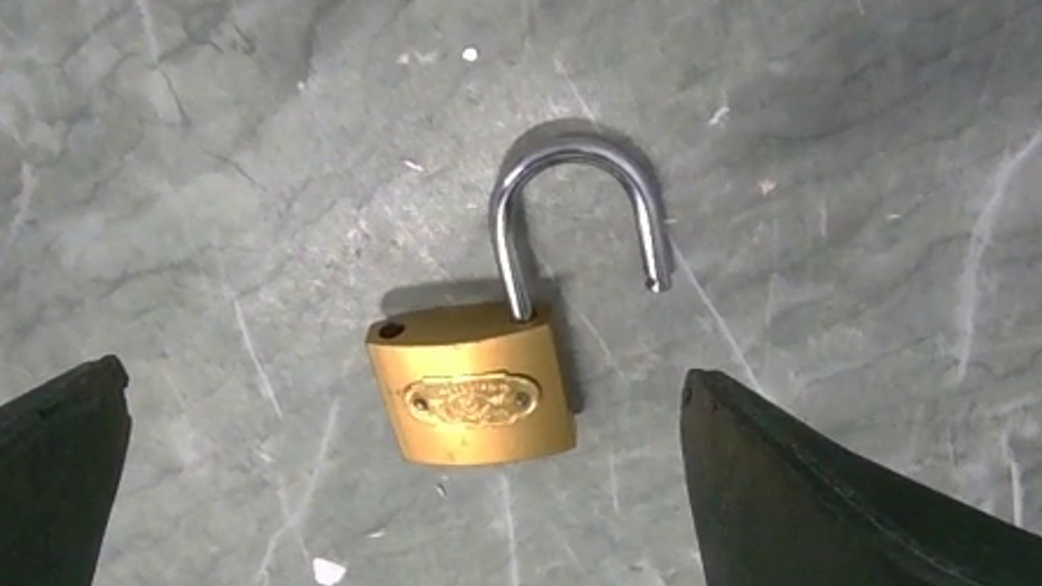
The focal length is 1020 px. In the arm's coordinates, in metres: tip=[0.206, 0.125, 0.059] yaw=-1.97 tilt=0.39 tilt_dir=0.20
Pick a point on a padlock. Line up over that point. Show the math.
Padlock: pixel (466, 358)
Spot straight below the gripper: (471, 219)
Error right in the picture: about 0.002 m
Error up in the picture: about -0.024 m
Picture right, in the arm's axes = (cos(yaw), sin(yaw)) = (cos(-1.97), sin(-1.97)) = (-0.389, -0.921)
Picture up, in the arm's axes = (-sin(yaw), cos(yaw)) = (0.921, -0.389)
Move = error right * picture right + error up * picture up = 0.002 * (-0.389, -0.921) + (-0.024) * (0.921, -0.389) = (-0.023, 0.007) m
Target = tip + move = (0.206, 0.125) + (-0.023, 0.007) = (0.183, 0.132) m
Distance to move = sqrt((-0.023)^2 + 0.007^2) = 0.024 m
Already lined up (within 0.02 m)? 0.024 >= 0.02, so no
